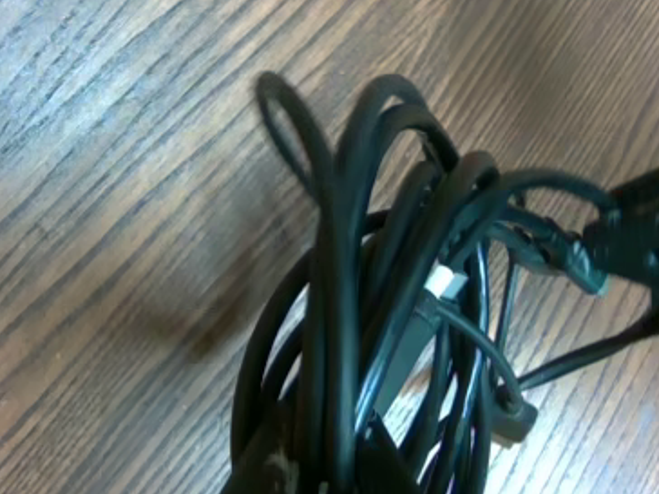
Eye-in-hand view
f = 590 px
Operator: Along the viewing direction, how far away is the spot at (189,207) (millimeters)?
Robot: 182 millimeters
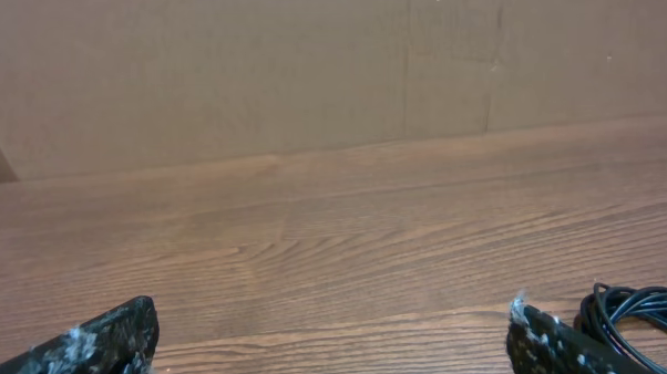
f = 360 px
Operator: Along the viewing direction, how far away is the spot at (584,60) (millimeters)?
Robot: 591 millimeters
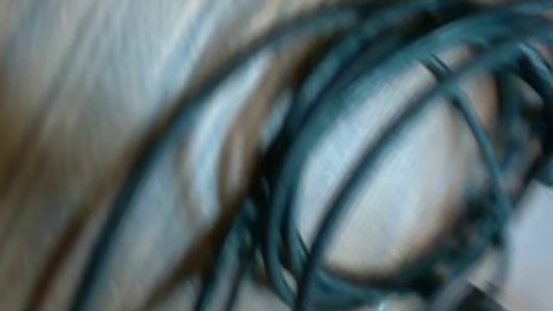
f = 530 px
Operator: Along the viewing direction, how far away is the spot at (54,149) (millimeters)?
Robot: 100 millimeters
